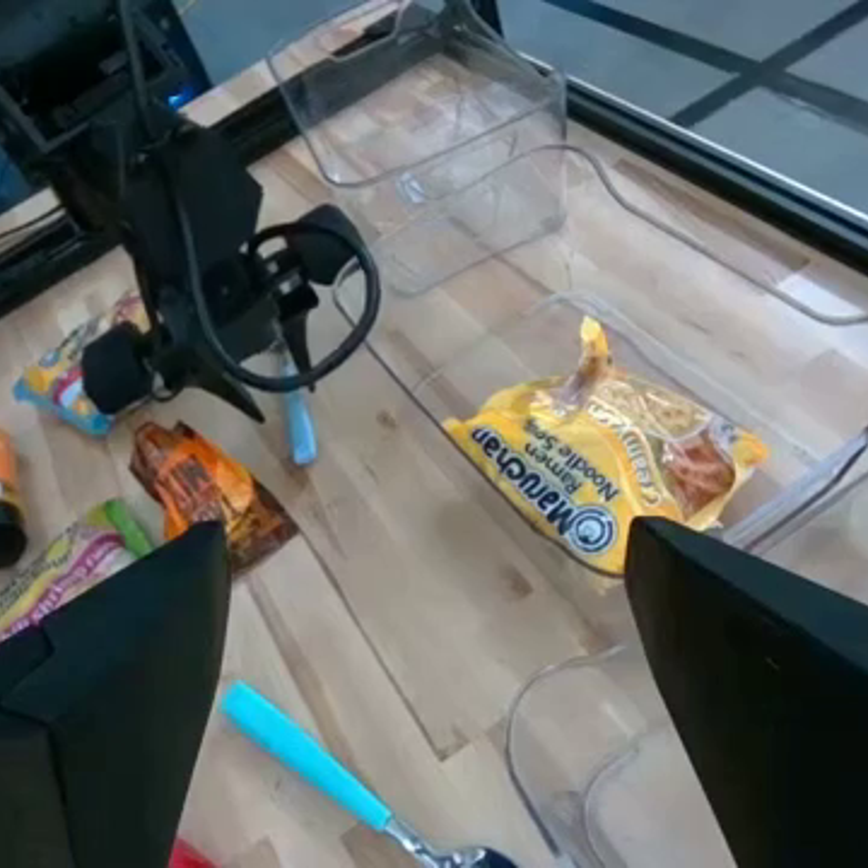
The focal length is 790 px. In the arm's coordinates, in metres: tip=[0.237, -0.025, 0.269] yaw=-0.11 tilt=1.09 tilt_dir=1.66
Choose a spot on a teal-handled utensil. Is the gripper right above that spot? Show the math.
Teal-handled utensil: pixel (249, 710)
Going straight down, the gripper lands: below the image
Gap right in the image ≈ -0.176 m
Gap up in the image ≈ 0.089 m
Image right, in the arm's axes = (cos(yaw), sin(yaw)) = (cos(-0.11), sin(-0.11)) = (0.994, -0.110)
Image up, in the arm's axes = (-sin(yaw), cos(yaw)) = (0.110, 0.994)
Move = gap right * image right + gap up * image up = -0.176 * (0.994, -0.110) + 0.089 * (0.110, 0.994) = (-0.165, 0.108) m
Goal = tip + move = (0.237, -0.025) + (-0.165, 0.108) = (0.072, 0.083) m
Distance to move = sqrt((-0.165)^2 + 0.108^2) = 0.197 m
Lined up (within 0.02 m)? 0.197 >= 0.02, so no
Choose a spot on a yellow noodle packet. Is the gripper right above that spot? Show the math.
Yellow noodle packet: pixel (603, 449)
Going straight down, the gripper lands: below the image
Gap right in the image ≈ 0.022 m
Gap up in the image ≈ 0.183 m
Image right, in the arm's axes = (cos(yaw), sin(yaw)) = (cos(-0.11), sin(-0.11)) = (0.994, -0.110)
Image up, in the arm's axes = (-sin(yaw), cos(yaw)) = (0.110, 0.994)
Move = gap right * image right + gap up * image up = 0.022 * (0.994, -0.110) + 0.183 * (0.110, 0.994) = (0.042, 0.179) m
Goal = tip + move = (0.237, -0.025) + (0.042, 0.179) = (0.279, 0.154) m
Distance to move = sqrt(0.042^2 + 0.179^2) = 0.184 m
Lined up (within 0.02 m)? 0.184 >= 0.02, so no
